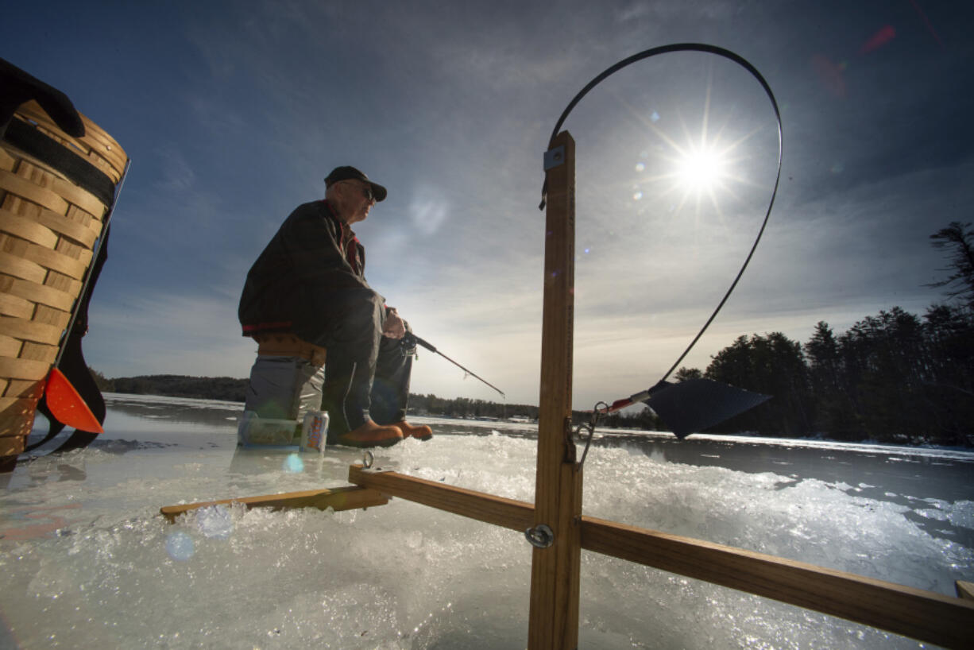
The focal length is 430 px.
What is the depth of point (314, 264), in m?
1.761
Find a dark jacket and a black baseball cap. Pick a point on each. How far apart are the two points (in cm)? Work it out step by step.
Dark jacket: pixel (302, 273), depth ≈ 177.3 cm
Black baseball cap: pixel (353, 176), depth ≈ 200.8 cm
Gap across the image ≈ 50.4 cm
Depth gap = 200.8 - 177.3 = 23.5 cm
Straight-line distance = sqrt(gap across the image^2 + depth gap^2) = sqrt(50.4^2 + 23.5^2) = 55.6 cm
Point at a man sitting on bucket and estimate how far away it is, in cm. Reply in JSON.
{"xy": [336, 313], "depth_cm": 179.1}
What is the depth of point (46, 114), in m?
1.073
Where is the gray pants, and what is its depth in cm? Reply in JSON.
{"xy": [361, 364], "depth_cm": 178.3}
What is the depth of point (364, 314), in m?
1.785
